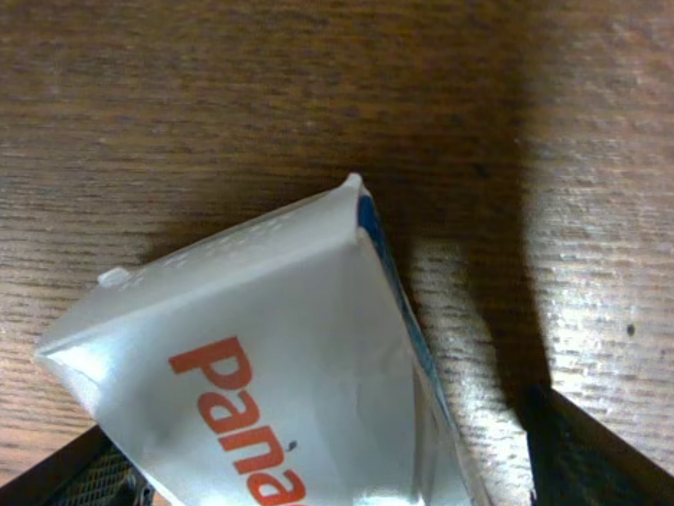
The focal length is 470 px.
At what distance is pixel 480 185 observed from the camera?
0.08 m

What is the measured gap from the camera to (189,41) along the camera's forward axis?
7.1cm

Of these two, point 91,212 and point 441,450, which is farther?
point 91,212

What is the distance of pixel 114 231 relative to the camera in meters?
0.09

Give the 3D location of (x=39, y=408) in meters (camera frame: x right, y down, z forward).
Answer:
(-0.071, 0.037, 0.109)

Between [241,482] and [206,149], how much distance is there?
0.05 m

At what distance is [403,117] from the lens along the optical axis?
0.244 feet

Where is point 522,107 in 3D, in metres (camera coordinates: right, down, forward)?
(0.029, -0.023, 0.073)

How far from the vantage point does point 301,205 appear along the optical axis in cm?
7.8

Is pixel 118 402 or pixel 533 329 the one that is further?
pixel 533 329

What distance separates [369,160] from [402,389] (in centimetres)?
3.7

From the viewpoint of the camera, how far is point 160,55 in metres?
0.07

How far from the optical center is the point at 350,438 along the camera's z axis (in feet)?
0.20

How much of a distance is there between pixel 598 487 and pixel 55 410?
11.2 centimetres

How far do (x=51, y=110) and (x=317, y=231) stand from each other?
0.180ft

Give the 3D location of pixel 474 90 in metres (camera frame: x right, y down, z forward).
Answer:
(0.021, -0.025, 0.072)

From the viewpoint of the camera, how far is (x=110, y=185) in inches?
3.27

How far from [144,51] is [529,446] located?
10.1 cm

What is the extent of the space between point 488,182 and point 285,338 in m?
0.04

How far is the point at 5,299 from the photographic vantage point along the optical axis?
9.6cm

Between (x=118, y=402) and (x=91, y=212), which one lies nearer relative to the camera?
(x=118, y=402)
